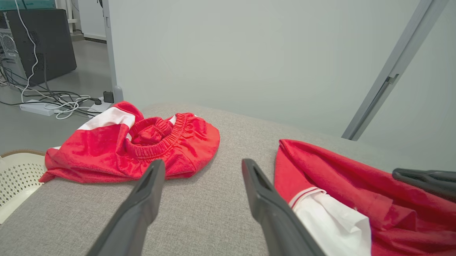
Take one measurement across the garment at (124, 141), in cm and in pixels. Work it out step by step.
True span: about 22.2 cm
Opposite edges: (64, 143), (219, 140)
Apparent span = sqrt((219 - 64)^2 + (143 - 140)^2) = 155 px
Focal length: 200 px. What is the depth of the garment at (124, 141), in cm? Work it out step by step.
Distance = focal length * true span / apparent span = 200 * 22.2 / 155 = 28.6 cm
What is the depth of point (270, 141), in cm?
37.9
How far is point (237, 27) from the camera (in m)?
0.617
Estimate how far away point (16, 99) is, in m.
1.134
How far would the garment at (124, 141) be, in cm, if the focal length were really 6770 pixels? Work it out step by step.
Distance = focal length * true span / apparent span = 6770 * 22.2 / 155 = 969.6 cm
